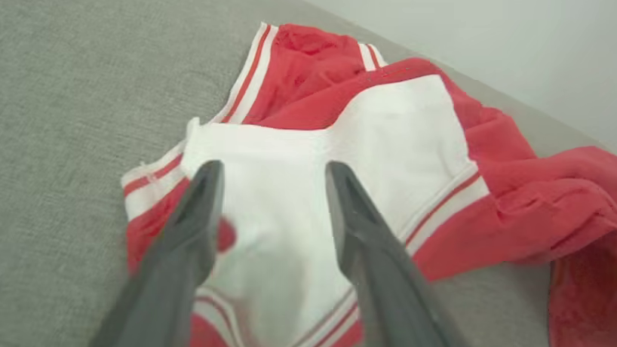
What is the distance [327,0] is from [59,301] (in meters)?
0.583

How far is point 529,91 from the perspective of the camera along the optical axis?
2.470 ft

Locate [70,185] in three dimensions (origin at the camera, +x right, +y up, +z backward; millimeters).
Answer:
(-98, -5, -140)

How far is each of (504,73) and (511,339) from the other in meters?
0.626

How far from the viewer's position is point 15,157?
0.441 feet

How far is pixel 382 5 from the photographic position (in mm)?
607

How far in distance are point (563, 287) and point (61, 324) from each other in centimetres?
27.2

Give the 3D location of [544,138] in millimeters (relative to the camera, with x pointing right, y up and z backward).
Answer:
(274, 42, -457)

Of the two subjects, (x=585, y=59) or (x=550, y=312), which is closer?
(x=550, y=312)

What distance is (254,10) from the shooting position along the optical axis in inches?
12.11

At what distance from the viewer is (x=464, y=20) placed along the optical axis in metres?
0.640

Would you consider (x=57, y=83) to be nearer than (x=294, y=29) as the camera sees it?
Yes

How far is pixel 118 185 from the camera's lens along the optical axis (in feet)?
0.492

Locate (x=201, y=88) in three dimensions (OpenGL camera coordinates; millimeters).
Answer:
(-62, 50, -206)

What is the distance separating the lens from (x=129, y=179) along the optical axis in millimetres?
142

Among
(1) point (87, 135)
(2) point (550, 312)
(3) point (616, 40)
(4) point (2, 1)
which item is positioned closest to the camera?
(1) point (87, 135)

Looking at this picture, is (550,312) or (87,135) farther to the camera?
(550,312)

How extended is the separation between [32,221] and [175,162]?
0.197ft

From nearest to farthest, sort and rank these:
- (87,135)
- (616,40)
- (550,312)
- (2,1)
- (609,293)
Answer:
1. (87,135)
2. (2,1)
3. (609,293)
4. (550,312)
5. (616,40)

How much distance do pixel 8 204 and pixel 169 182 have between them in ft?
0.200

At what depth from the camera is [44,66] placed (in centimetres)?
16.4

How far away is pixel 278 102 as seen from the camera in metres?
0.212

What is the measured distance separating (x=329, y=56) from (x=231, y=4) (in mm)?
108
